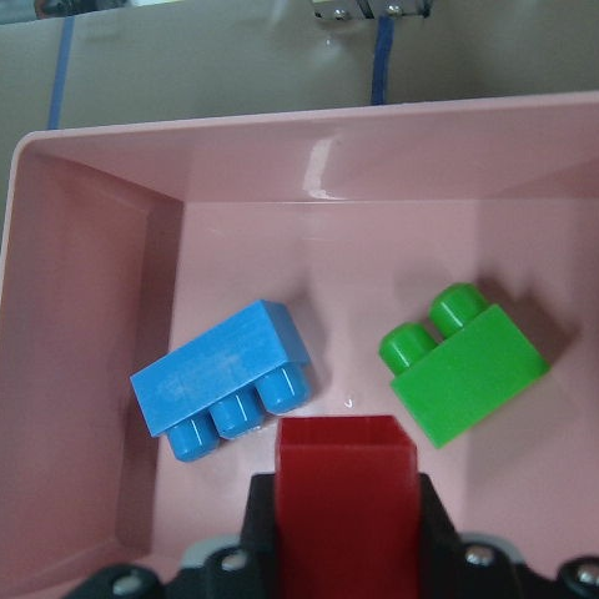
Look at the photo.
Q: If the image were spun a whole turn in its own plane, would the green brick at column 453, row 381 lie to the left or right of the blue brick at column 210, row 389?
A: Right
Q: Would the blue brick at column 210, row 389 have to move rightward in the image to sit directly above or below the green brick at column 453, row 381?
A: Yes
